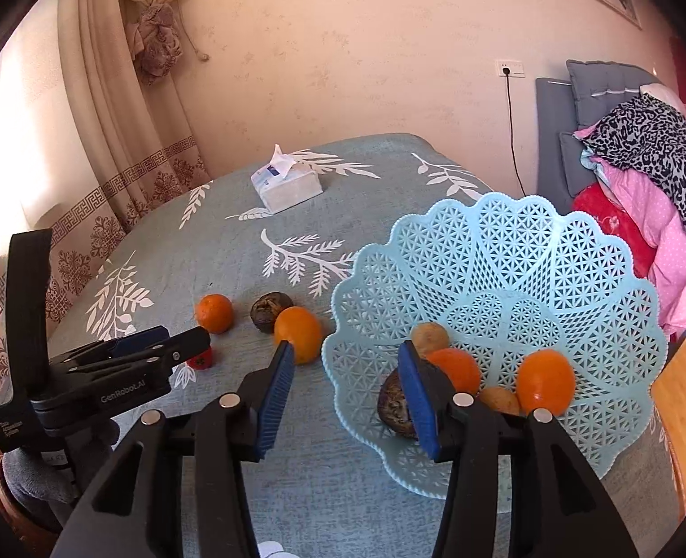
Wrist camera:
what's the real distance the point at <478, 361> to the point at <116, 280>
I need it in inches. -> 22.8 in.
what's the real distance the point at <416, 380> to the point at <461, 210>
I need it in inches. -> 6.6 in.
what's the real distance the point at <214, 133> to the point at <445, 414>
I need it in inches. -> 52.5 in.
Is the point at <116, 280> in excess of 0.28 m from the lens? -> Yes.
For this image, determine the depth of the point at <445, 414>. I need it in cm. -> 7.3 cm.
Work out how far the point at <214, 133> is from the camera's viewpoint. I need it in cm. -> 102.8 cm.
